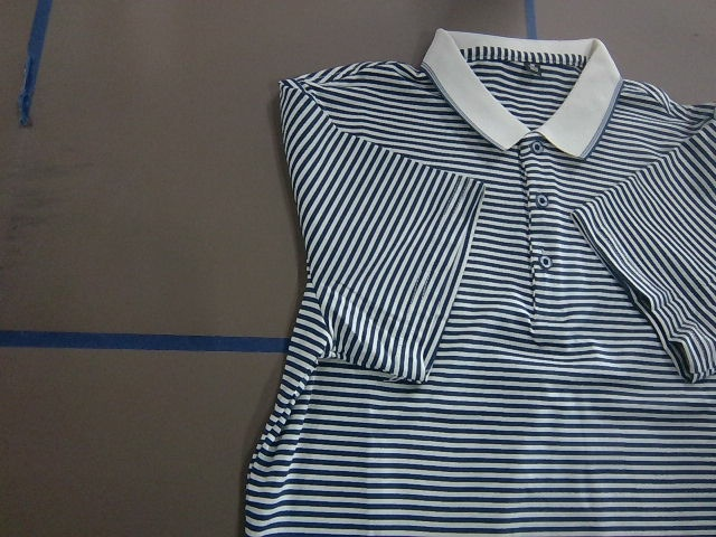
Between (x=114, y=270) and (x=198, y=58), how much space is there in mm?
175

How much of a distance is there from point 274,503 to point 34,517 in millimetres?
135

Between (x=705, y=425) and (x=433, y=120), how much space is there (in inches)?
12.47

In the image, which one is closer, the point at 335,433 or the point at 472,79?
the point at 335,433

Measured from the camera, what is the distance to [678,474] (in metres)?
0.377

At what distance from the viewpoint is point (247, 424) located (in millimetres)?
332

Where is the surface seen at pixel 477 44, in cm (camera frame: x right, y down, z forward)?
(10.2, -19.6, 44.9)

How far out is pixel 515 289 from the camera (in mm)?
391

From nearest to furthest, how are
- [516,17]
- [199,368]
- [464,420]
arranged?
[199,368]
[464,420]
[516,17]

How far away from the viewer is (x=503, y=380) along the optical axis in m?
0.370

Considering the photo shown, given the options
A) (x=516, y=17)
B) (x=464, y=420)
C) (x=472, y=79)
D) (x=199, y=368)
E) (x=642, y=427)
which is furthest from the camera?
(x=516, y=17)

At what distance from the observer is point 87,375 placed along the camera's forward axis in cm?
31.9

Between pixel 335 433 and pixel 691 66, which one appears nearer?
pixel 335 433

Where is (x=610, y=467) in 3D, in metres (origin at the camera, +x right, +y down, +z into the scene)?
(0.178, 0.139, 0.368)

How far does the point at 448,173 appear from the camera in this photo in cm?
40.7

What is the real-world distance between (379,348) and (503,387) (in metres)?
0.094

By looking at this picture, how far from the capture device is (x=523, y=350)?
38.1cm

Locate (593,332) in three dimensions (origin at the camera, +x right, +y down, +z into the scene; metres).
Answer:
(0.179, 0.047, 0.396)

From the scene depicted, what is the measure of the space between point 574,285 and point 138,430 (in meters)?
0.325

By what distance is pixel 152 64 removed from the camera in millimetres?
387

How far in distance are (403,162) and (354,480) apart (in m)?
0.233

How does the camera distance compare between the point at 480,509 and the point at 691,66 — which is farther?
the point at 691,66

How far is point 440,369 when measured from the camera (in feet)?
1.183
